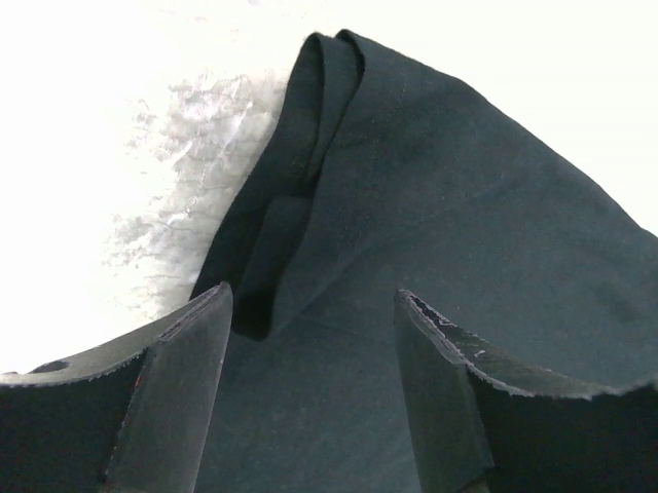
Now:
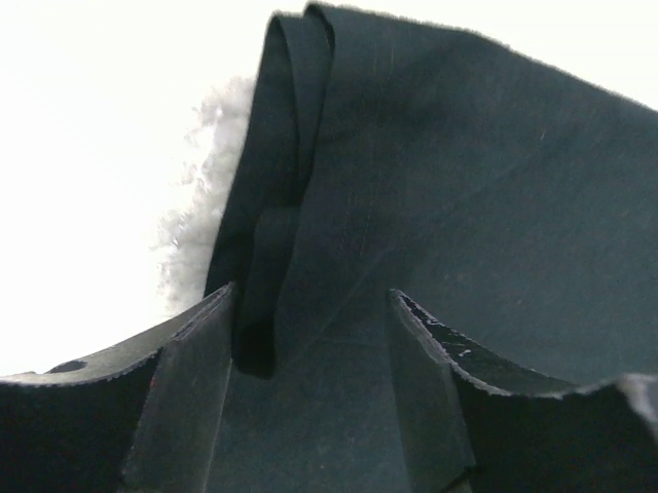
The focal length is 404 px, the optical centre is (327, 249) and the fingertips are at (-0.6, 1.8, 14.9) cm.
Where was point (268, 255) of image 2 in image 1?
[275, 235]
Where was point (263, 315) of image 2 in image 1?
[265, 286]
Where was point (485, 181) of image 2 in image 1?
[455, 203]
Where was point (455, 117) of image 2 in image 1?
[442, 148]
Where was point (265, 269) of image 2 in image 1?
[267, 247]
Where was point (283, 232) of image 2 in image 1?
[291, 218]
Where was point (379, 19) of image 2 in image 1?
[397, 57]
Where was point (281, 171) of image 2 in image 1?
[294, 165]
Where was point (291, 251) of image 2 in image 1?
[302, 234]
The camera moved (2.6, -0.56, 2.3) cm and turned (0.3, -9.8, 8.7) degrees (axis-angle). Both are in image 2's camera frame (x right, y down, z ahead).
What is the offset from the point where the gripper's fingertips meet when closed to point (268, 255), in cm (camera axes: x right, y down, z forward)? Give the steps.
Match in image 1: (275, 235)
Lens distortion: small
Without the rotation = (275, 235) rotated by (-0.3, 9.8, -8.7) degrees = (343, 240)
Disparity in x = 343 − 268 = 75 px
Pixels from centre = 343 − 327 = 16 px
Depth = (focal length × move right − pixels from centre × move ahead) / disparity = (404 × 2.6 − 16 × 2.3) / 75 = (1050.4 − 36.8) / 75 = 1013.6 / 75 = 13.5 cm
Right of the camera = (x − centre x) × depth / focal length = (268 − 327) × 13.5 / 404 = -2.0 cm
Down from the camera = (y − centre y) × depth / focal length = (255 − 249) × 13.5 / 404 = 0.2 cm
Offset = (right, down, depth) − fingertips = (-2.0, 0.2, 13.5) − (-0.6, 1.8, 14.9) = (-1.4, -1.6, -1.4) cm
Between the fingers? no
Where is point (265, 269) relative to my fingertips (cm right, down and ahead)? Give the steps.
Match in image 1: (267, 247)
Lens distortion: small
Without the rotation = (267, 247) rotated by (-0.3, 9.8, -8.7) degrees = (337, 253)
Disparity in x = 337 − 265 = 72 px
Pixels from centre = 337 − 327 = 10 px
Depth = (focal length × move right − pixels from centre × move ahead) / disparity = (404 × 2.6 − 10 × 2.3) / 72 = (1050.4 − 23) / 72 = 1027.4 / 72 = 14.3 cm
Right of the camera = (x − centre x) × depth / focal length = (265 − 327) × 14.3 / 404 = -2.2 cm
Down from the camera = (y − centre y) × depth / focal length = (269 − 249) × 14.3 / 404 = 0.7 cm
Offset = (right, down, depth) − fingertips = (-2.2, 0.7, 14.3) − (-0.6, 1.8, 14.9) = (-1.6, -1.1, -0.6) cm
Between the fingers? maybe
